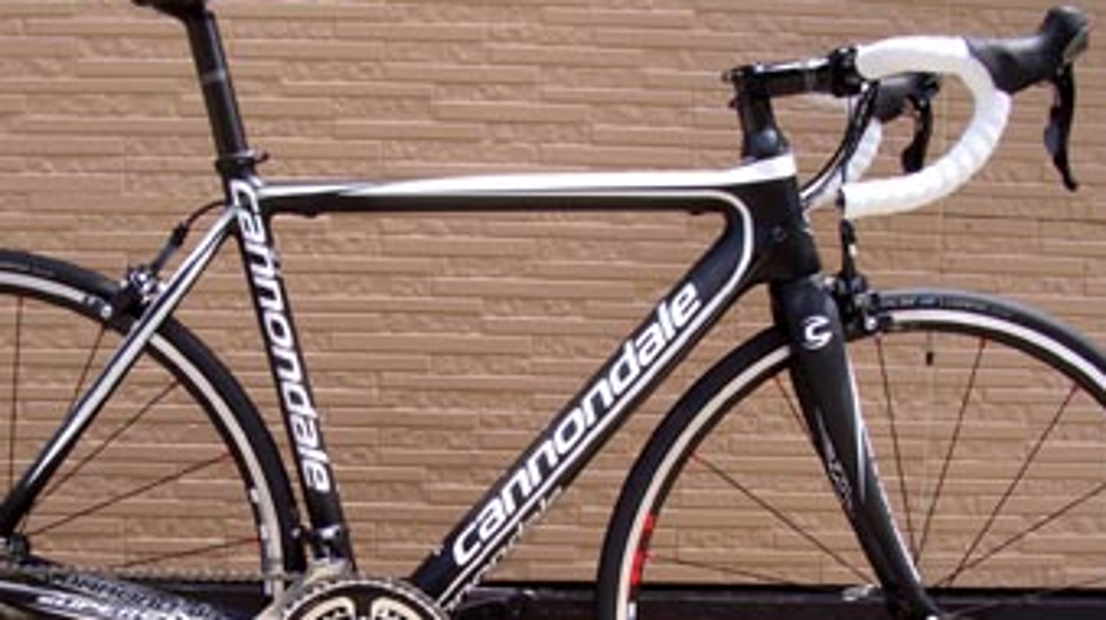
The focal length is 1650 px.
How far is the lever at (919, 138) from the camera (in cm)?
188.1
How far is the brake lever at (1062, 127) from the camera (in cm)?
147.7
